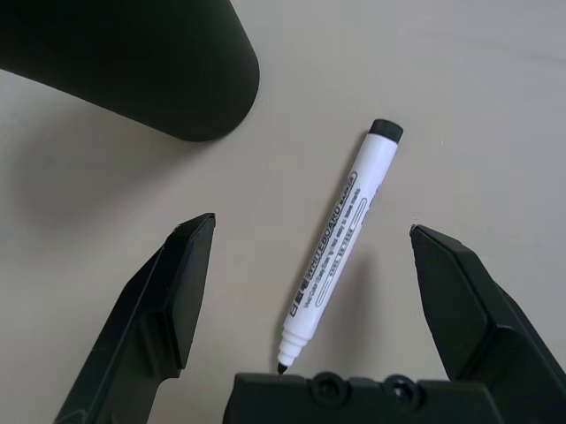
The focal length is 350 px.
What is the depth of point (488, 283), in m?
0.086
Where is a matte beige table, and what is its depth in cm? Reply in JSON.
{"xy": [496, 114], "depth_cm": 14.4}
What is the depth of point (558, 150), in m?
0.138
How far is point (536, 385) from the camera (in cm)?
6.8
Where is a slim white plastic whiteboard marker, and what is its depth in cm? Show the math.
Location: (337, 242)
Opposite edges: (321, 240), (349, 252)
Span in the image = √((349 - 321)² + (252 - 240)²) = 30 px
Actual span ≈ 1.3 cm
Distance from the camera = focal length × actual span / span in the image = 350 × 1.3 / 30 = 15.2 cm
